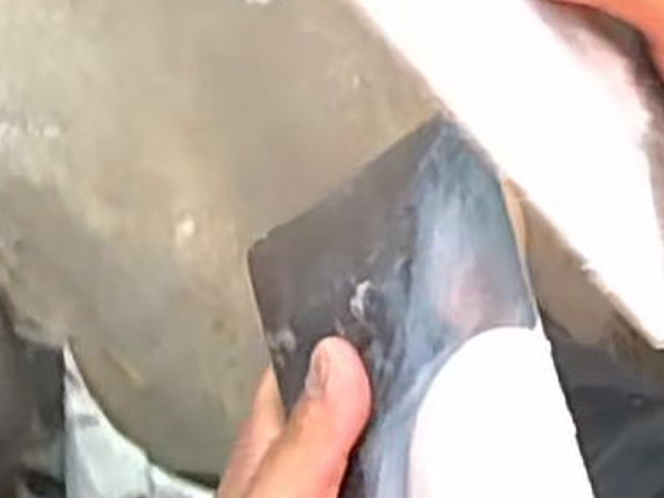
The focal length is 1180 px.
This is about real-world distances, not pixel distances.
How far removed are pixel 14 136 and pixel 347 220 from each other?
120.1 cm

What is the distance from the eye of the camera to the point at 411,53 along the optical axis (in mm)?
245

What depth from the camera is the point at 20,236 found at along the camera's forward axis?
146.9 cm

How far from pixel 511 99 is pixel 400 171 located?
0.07m

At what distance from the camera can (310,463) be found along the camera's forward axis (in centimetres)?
33.1

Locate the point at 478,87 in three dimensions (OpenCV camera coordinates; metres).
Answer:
(0.032, -0.036, 0.258)

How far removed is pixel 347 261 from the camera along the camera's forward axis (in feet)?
1.14

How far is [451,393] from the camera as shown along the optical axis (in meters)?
0.31

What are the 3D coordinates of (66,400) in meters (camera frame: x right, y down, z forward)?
(-0.295, 0.172, 1.384)

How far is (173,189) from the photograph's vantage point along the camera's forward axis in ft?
4.84

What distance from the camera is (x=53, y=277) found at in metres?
1.47

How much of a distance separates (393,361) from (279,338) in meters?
0.04

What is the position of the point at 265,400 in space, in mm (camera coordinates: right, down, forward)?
(-19, 46, 365)

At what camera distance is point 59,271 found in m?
1.47

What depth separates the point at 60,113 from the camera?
148.5 cm

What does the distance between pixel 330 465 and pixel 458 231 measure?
0.08m
